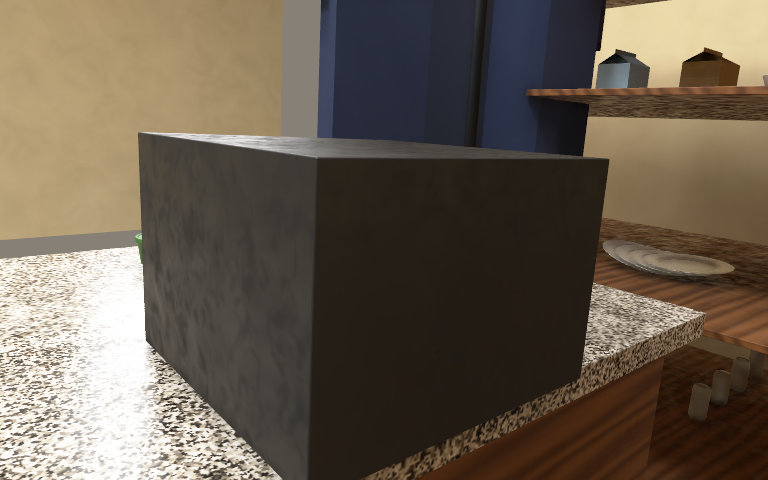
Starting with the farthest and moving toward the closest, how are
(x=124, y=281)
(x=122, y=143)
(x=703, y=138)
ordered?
(x=122, y=143) > (x=703, y=138) > (x=124, y=281)

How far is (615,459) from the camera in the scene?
1038mm

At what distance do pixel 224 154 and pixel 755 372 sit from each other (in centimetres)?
259.0

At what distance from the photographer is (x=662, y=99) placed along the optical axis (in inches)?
57.66

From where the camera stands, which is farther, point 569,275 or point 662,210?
point 662,210

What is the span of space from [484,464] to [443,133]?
0.889 m

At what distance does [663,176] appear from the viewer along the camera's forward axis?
325.7 centimetres

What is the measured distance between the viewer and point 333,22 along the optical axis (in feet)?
3.840

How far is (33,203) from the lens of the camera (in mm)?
5463

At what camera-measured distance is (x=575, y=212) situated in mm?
672

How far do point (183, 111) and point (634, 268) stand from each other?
5.562 meters

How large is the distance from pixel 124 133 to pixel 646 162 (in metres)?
5.063

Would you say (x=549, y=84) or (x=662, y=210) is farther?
(x=662, y=210)

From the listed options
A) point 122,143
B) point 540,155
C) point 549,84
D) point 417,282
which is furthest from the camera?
point 122,143

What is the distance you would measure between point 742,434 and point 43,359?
211.9 cm

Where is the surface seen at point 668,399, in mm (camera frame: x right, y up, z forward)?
(1098, -615, 2139)

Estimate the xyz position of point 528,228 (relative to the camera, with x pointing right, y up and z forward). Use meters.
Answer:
(0.160, 0.013, 0.615)

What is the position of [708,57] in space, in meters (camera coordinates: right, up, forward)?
(1.204, 0.677, 2.057)

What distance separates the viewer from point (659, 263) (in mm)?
1811

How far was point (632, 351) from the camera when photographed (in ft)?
2.953

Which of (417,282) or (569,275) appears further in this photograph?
(569,275)

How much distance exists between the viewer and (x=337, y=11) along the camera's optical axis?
1.162 meters

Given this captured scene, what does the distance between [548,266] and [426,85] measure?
0.821m
